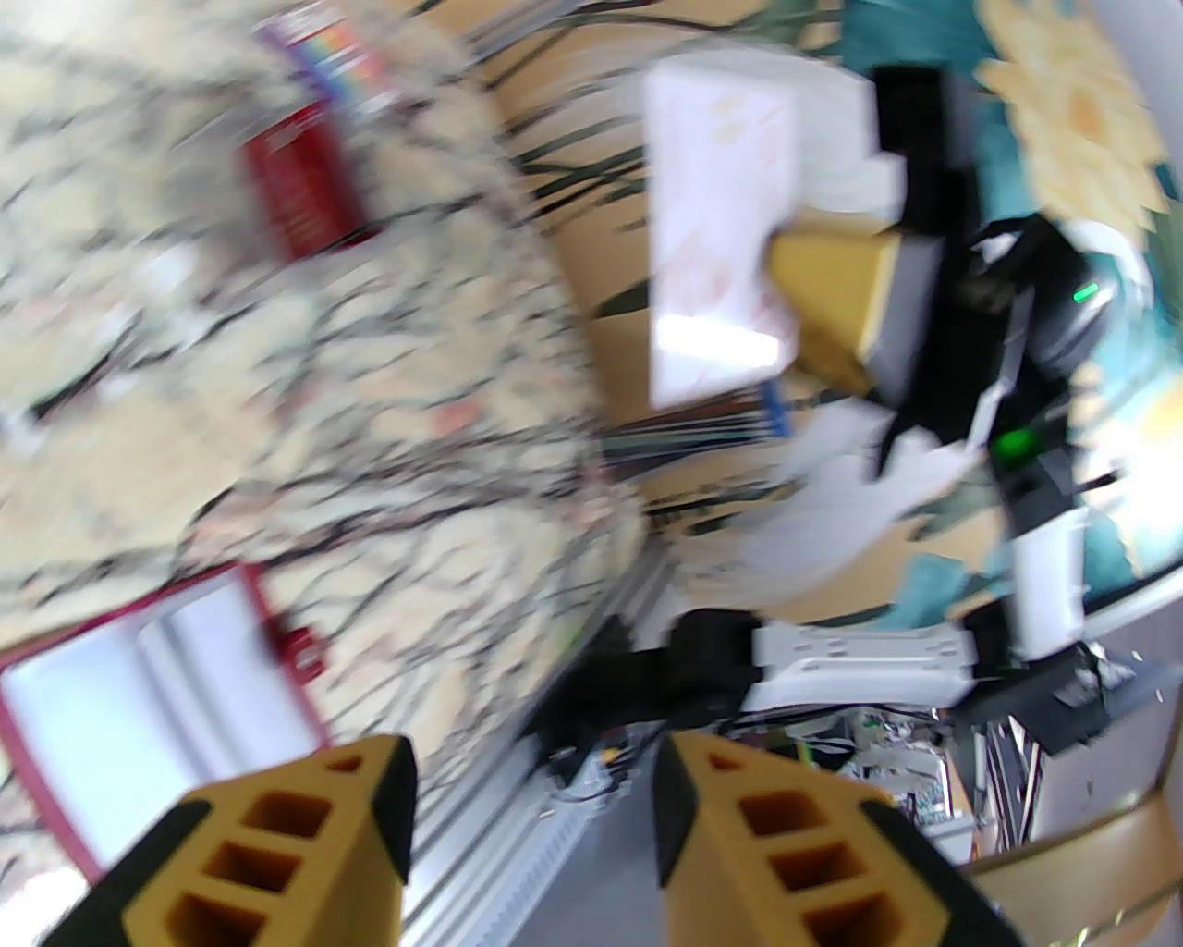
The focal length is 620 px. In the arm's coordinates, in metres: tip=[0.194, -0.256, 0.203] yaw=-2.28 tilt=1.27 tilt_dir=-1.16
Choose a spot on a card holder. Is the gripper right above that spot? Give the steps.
Card holder: at (56, 731)
Spot straight below the gripper: (115, 722)
Offset right in the image ≈ -0.025 m
Offset up in the image ≈ -0.012 m
Image right, in the arm's axes = (cos(yaw), sin(yaw)) = (cos(-2.28), sin(-2.28)) = (-0.651, -0.759)
Image up, in the arm's axes = (-sin(yaw), cos(yaw)) = (0.759, -0.651)
Move = offset right * image right + offset up * image up = -0.025 * (-0.651, -0.759) + (-0.012) * (0.759, -0.651) = (0.007, 0.027) m
New position = tip + move = (0.194, -0.256) + (0.007, 0.027) = (0.201, -0.229) m
Length of the move = sqrt(0.007^2 + 0.027^2) = 0.028 m
Lined up (within 0.02 m)? 0.028 >= 0.02, so no
